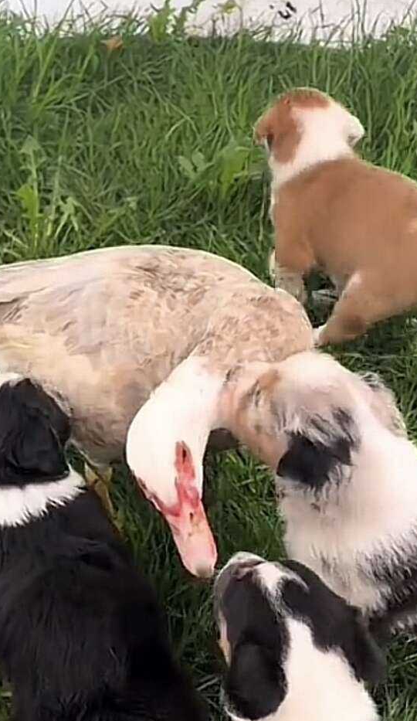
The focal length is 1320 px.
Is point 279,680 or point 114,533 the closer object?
point 279,680

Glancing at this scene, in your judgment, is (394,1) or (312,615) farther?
(394,1)

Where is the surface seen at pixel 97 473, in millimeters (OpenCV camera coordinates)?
(-230, 234, 2720)

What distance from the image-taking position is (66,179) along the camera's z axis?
3.50m

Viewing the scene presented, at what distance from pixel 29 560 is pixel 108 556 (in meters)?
0.14

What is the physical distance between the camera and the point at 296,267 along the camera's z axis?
3096 mm

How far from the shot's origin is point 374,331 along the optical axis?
3.20 m

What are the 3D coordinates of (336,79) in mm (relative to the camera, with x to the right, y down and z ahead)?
(359, -788, 3739)

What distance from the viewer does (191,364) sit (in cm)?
241

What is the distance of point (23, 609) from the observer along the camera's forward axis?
7.43 ft

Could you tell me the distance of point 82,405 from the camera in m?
2.52

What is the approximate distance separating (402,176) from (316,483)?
3.50 feet

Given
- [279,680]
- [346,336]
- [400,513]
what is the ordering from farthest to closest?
[346,336], [400,513], [279,680]

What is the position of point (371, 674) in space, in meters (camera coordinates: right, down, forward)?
(0.26, 0.50, 2.08)

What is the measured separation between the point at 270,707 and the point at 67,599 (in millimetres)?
445

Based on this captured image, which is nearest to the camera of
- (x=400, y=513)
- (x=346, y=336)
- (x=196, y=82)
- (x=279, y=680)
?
(x=279, y=680)

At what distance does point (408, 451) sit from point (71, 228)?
51.6 inches

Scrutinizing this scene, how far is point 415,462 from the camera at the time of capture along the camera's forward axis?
2.41m

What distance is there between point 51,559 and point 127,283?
22.7 inches

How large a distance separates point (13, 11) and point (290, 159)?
1.30 meters

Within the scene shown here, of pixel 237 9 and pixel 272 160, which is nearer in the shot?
pixel 272 160

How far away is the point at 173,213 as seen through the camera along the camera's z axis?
3393mm

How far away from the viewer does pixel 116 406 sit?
2.50 meters
